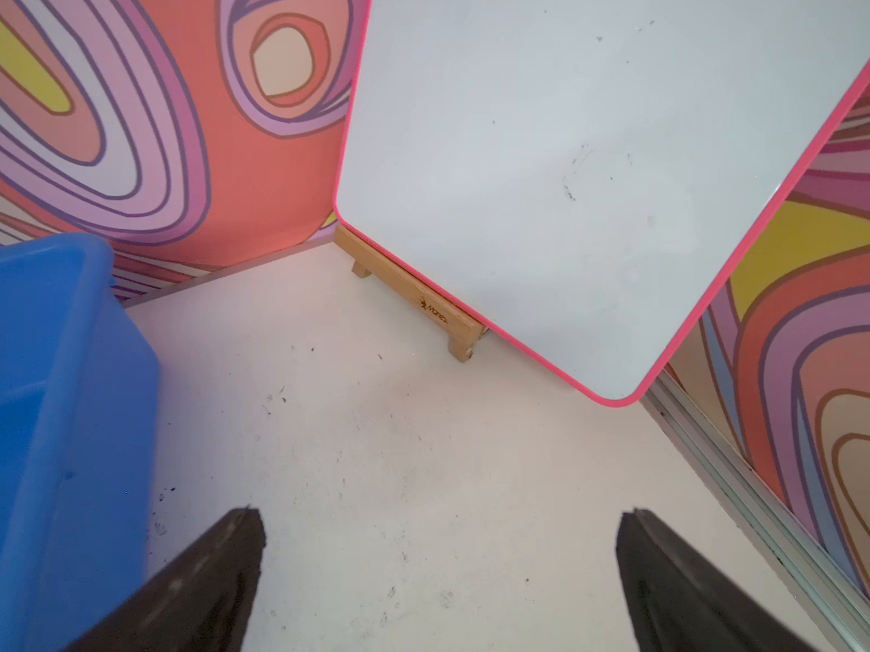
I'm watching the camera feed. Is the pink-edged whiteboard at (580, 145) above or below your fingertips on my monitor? The pink-edged whiteboard at (580, 145) appears above the fingertips in the photo.
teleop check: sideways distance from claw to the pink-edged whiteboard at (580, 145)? It comes to 3.5 in to the right.
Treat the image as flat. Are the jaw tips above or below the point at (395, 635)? In the image, the jaw tips are above the point at (395, 635).
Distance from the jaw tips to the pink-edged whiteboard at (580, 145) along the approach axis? The pink-edged whiteboard at (580, 145) is 8.6 in ahead.
